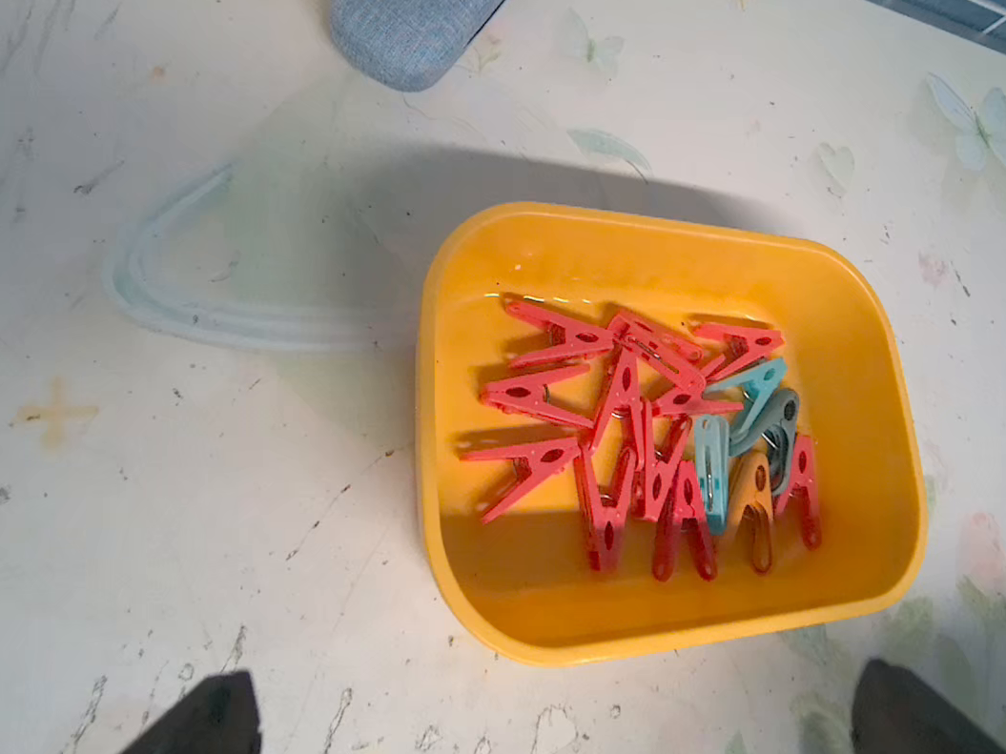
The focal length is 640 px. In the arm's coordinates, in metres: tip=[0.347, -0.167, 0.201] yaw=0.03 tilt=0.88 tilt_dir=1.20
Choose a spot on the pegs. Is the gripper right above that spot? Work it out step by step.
Pegs: at (640, 438)
Spot straight below the gripper: (355, 593)
Error right in the picture: about 0.128 m
Error up in the picture: about 0.063 m
Picture right, in the arm's axes = (cos(yaw), sin(yaw)) = (cos(0.03), sin(0.03)) = (1.000, 0.030)
Picture up, in the arm's axes = (-sin(yaw), cos(yaw)) = (-0.030, 1.000)
Move = error right * picture right + error up * picture up = 0.128 * (1.000, 0.030) + 0.063 * (-0.030, 1.000) = (0.126, 0.067) m
Goal = tip + move = (0.347, -0.167) + (0.126, 0.067) = (0.473, -0.100) m
Length of the move = sqrt(0.126^2 + 0.067^2) = 0.143 m
Lined up (within 0.02 m)? 0.143 >= 0.02, so no
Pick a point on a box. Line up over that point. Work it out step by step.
Box: at (648, 235)
Spot straight below the gripper: (355, 593)
Error right in the picture: about 0.114 m
Error up in the picture: about 0.148 m
Picture right, in the arm's axes = (cos(yaw), sin(yaw)) = (cos(0.03), sin(0.03)) = (1.000, 0.030)
Picture up, in the arm's axes = (-sin(yaw), cos(yaw)) = (-0.030, 1.000)
Move = error right * picture right + error up * picture up = 0.114 * (1.000, 0.030) + 0.148 * (-0.030, 1.000) = (0.110, 0.151) m
Goal = tip + move = (0.347, -0.167) + (0.110, 0.151) = (0.457, -0.016) m
Length of the move = sqrt(0.110^2 + 0.151^2) = 0.187 m
Lined up before moving (within 0.02 m)? 0.187 >= 0.02, so no
